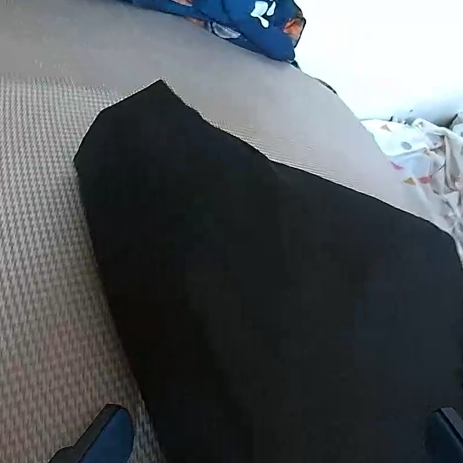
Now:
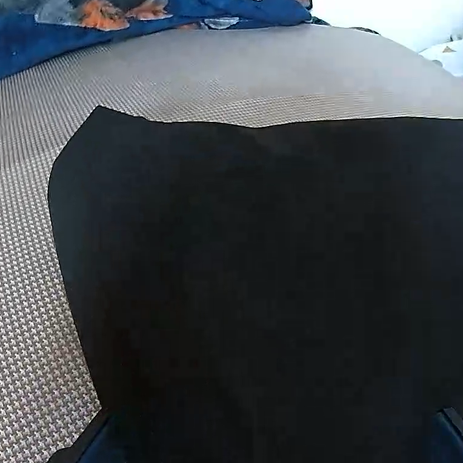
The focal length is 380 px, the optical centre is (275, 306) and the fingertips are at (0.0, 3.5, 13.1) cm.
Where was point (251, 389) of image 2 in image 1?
[250, 391]
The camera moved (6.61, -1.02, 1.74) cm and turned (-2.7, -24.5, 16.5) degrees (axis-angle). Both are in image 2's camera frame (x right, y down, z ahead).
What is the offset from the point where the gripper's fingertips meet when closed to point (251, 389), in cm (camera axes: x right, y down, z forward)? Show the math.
Match in image 1: (250, 391)
Lens distortion: small
Corrected for the turn = (250, 391) rotated by (2.7, 24.5, -16.5) degrees = (441, 358)
Disparity in x = 441 - 251 = 190 px
Pixels from centre = 441 - 275 = 166 px
Depth = (focal length * move right - pixels from centre * move ahead) / disparity = (380 * 6.61 - 166 * 1.74) / 190 = (2511.8 - 288.84) / 190 = 2222.96 / 190 = 11.7 cm
Right of the camera = (x - centre x) * depth / focal length = (251 - 275) * 11.7 / 380 = -0.7 cm
Down from the camera = (y - centre y) * depth / focal length = (389 - 306) * 11.7 / 380 = 2.6 cm
From the fingertips = (right, down, depth) - fingertips = (-0.7, 2.6, 11.7) - (0.0, 3.5, 13.1) = (-0.7, -0.9, -1.4) cm
If I closed now, would that point be between the fingertips? maybe
